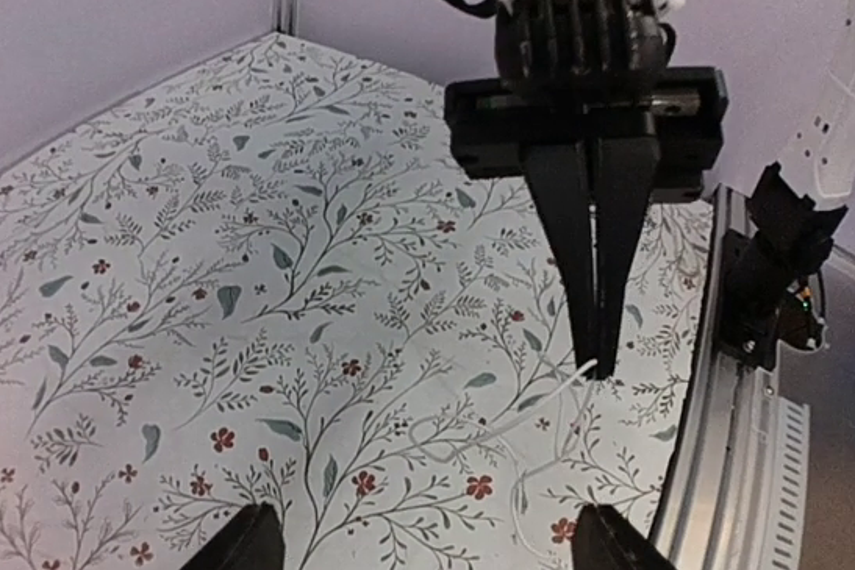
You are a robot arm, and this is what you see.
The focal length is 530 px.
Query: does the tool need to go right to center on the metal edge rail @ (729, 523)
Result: yes
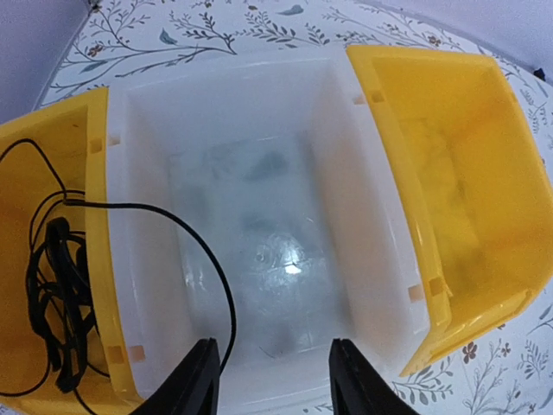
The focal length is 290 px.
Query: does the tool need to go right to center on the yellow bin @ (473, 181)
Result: yes
